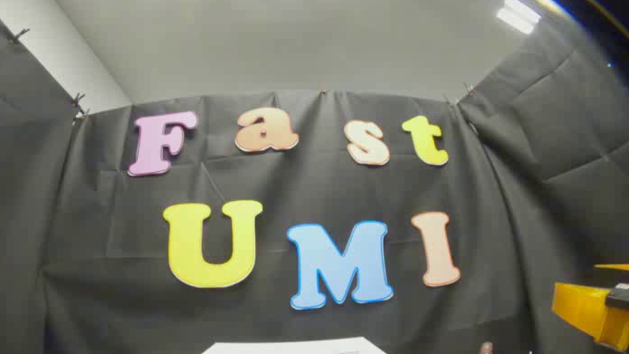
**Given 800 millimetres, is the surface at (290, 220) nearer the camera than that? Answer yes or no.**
no

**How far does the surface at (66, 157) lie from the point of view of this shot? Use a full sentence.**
The photo places the surface at (66, 157) at a depth of 970 millimetres.

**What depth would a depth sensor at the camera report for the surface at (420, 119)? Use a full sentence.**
The estimated depth of the surface at (420, 119) from the camera is 1467 millimetres.

